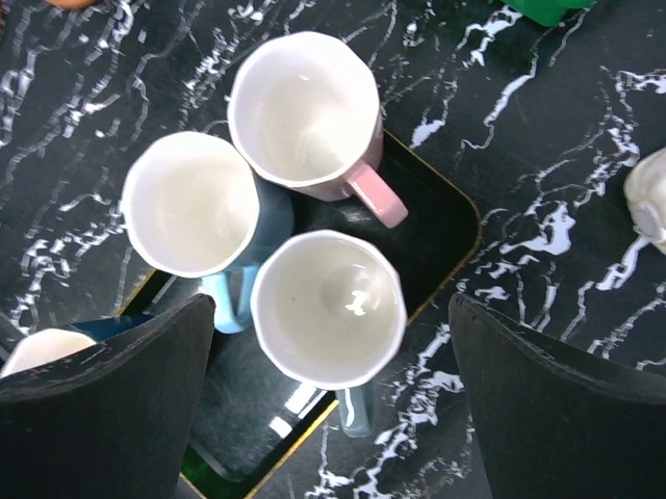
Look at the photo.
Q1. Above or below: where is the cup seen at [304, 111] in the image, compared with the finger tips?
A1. Above.

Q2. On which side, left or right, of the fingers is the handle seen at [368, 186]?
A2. Right.

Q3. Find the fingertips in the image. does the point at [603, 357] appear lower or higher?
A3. Lower.

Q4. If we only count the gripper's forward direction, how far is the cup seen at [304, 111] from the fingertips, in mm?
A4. 177mm.

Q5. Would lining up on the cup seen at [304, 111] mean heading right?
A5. No.

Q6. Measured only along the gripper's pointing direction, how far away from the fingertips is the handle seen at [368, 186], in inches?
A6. 3.5in.

